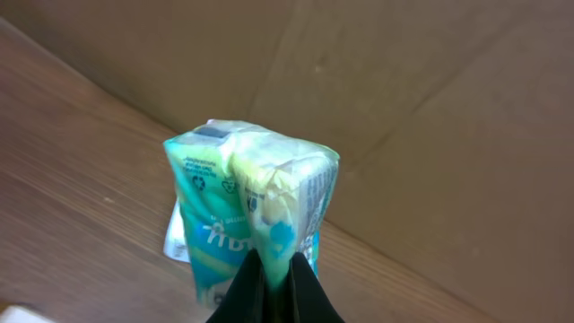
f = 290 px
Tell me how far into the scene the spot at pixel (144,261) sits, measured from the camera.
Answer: 33.7cm
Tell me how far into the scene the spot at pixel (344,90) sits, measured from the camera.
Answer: 28.3cm
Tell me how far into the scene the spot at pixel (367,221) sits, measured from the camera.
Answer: 41.4cm
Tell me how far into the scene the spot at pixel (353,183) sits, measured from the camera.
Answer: 37.2cm
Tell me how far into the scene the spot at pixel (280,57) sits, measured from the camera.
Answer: 28.9cm
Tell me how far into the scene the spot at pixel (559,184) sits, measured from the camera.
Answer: 25.9cm
